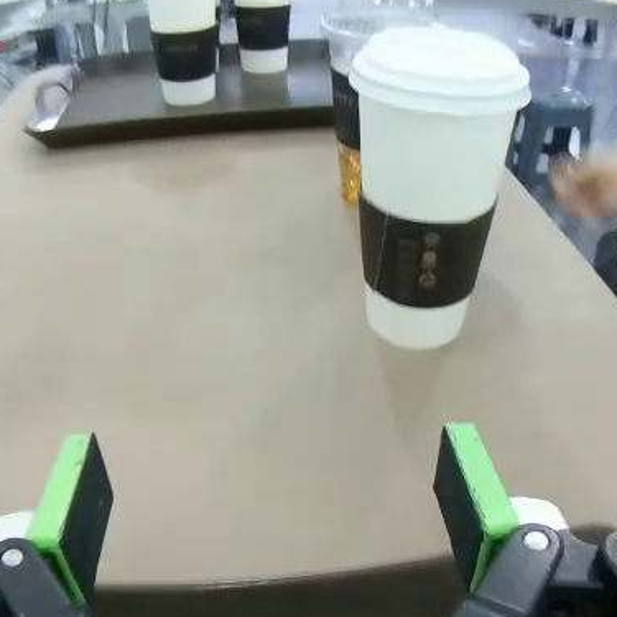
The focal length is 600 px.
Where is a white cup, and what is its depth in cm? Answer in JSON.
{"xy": [431, 185], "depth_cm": 28.1}
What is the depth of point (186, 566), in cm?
23.0
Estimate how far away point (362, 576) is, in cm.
20.5
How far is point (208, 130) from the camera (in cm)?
61.1
